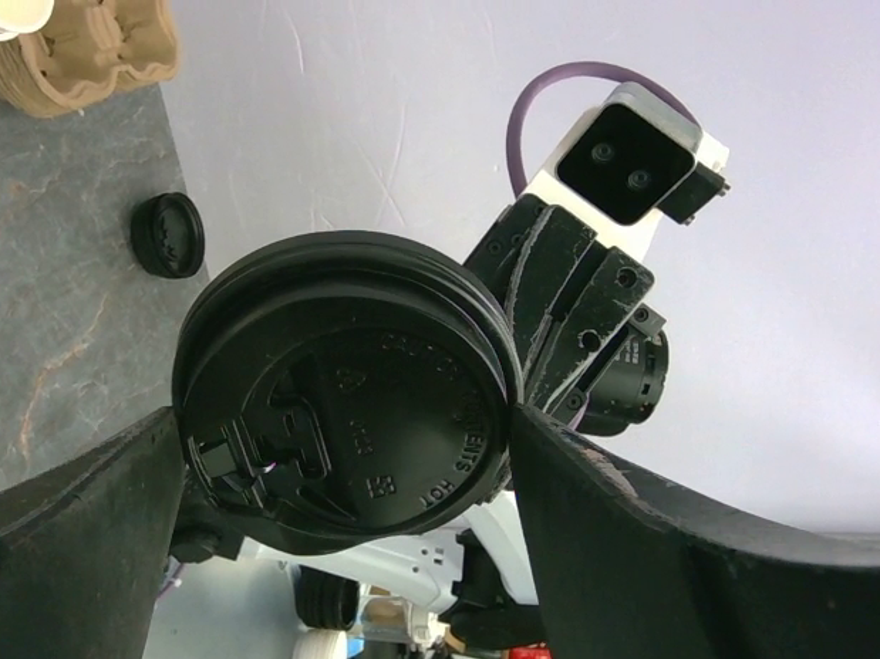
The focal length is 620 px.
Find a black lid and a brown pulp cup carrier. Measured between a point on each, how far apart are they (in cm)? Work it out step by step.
Black lid: pixel (164, 220), depth ≈ 65.7 cm
Brown pulp cup carrier: pixel (101, 53), depth ≈ 51.8 cm
Difference across the image ≈ 11.6 cm
Depth difference = 65.7 − 51.8 = 13.9 cm
Total distance = √(difference across the image² + depth difference²) = √(11.6² + 13.9²) = 18.1 cm
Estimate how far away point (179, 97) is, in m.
0.755
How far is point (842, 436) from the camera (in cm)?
69.8
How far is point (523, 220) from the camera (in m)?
0.247
